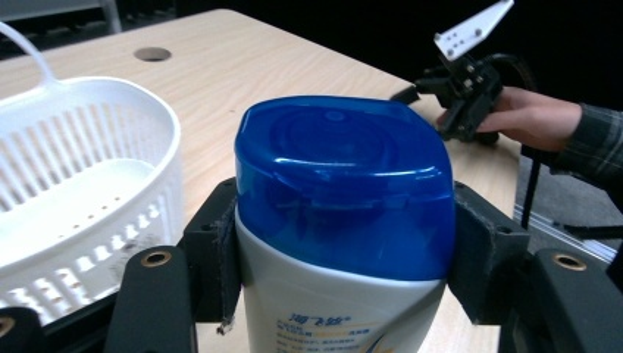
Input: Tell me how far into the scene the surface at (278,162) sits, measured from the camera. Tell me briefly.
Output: Looks like 2.6 in.
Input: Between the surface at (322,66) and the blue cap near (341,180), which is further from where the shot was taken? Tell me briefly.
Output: That's the surface at (322,66).
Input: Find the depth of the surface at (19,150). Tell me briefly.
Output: Approximately 8.2 in.
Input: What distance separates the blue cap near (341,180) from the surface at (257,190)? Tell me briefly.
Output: Close to 0.7 in.
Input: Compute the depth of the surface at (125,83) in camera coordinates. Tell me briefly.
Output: Its depth is about 8.7 in.
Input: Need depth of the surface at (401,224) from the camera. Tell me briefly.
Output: The surface at (401,224) sits about 2.7 in away.
